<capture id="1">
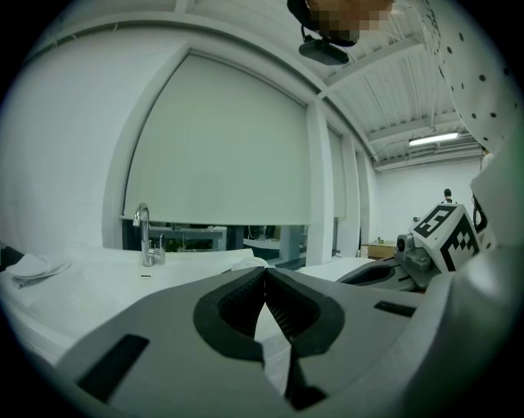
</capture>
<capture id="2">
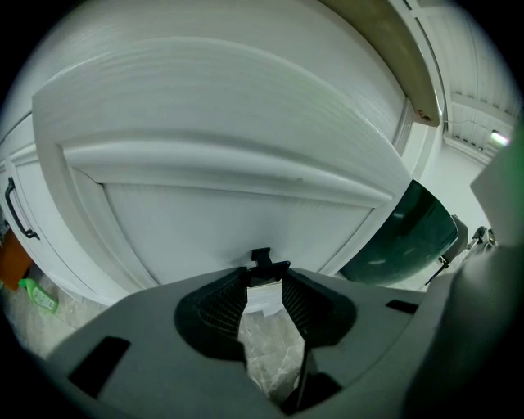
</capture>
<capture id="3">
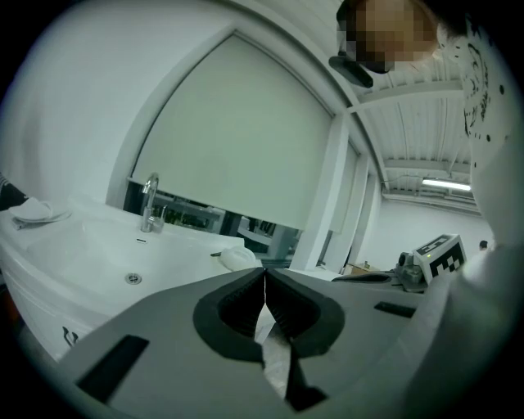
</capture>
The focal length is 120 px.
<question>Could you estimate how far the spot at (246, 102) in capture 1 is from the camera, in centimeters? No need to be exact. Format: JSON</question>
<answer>{"result_cm": 93}</answer>
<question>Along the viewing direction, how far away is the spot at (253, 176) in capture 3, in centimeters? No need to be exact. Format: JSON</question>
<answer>{"result_cm": 90}</answer>
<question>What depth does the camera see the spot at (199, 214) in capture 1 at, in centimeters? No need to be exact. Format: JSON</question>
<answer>{"result_cm": 73}</answer>
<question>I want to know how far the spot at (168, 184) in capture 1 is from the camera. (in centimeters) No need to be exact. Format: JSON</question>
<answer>{"result_cm": 63}</answer>
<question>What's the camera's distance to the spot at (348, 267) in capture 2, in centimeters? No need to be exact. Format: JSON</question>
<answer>{"result_cm": 65}</answer>
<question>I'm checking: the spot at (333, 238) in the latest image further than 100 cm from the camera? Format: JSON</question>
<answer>{"result": true}</answer>
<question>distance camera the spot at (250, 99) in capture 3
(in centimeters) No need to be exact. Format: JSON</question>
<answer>{"result_cm": 77}</answer>
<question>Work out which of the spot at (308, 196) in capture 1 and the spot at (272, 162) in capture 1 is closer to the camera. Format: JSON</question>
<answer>{"result": "spot at (272, 162) in capture 1"}</answer>
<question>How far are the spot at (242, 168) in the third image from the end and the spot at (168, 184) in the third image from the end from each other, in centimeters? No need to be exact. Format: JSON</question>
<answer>{"result_cm": 51}</answer>
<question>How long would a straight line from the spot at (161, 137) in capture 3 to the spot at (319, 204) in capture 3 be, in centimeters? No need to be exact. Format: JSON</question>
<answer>{"result_cm": 143}</answer>
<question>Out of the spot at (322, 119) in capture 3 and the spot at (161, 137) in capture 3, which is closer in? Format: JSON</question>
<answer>{"result": "spot at (161, 137) in capture 3"}</answer>
